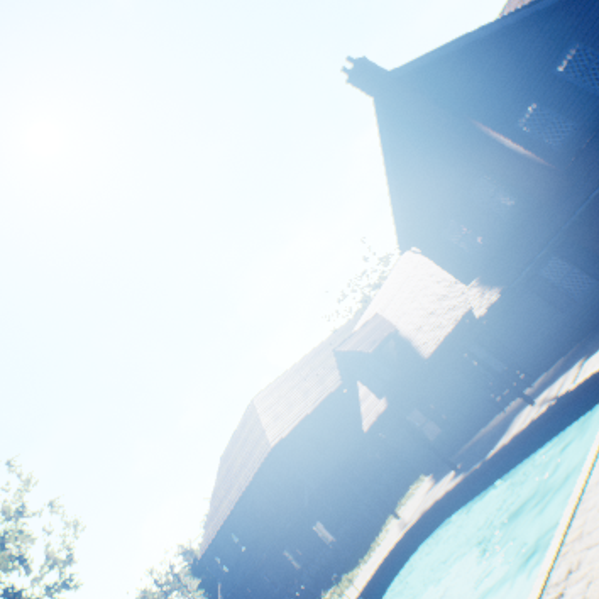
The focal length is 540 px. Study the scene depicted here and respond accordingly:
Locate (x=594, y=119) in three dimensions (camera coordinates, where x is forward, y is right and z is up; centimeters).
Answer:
(1773, 895, 567)

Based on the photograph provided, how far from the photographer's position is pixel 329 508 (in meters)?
34.2

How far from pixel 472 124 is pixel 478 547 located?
48.9 feet

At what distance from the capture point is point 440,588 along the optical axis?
2163 centimetres

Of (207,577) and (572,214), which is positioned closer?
(572,214)

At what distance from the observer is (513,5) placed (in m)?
23.7

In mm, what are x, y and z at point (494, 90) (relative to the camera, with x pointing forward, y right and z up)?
(18890, 6502, 7176)

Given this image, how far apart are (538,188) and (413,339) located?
31.8 feet

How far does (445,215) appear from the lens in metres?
21.9

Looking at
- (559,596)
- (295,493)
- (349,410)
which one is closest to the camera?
(559,596)

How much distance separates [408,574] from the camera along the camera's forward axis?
855 inches

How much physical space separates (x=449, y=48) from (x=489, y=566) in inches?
706

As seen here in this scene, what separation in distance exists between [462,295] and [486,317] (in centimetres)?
235

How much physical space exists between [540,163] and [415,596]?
1578 cm

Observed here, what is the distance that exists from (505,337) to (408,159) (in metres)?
7.87

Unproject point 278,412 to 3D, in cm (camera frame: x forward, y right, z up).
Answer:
(3944, -173, -774)

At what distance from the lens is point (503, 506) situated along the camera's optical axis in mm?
19840

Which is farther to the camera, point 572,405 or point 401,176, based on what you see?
point 401,176

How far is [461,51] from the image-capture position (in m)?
18.9

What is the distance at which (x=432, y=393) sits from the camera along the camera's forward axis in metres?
26.1

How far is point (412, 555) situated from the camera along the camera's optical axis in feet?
72.1

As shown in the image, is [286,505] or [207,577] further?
[207,577]

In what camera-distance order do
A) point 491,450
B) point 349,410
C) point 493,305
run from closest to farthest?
point 491,450
point 493,305
point 349,410
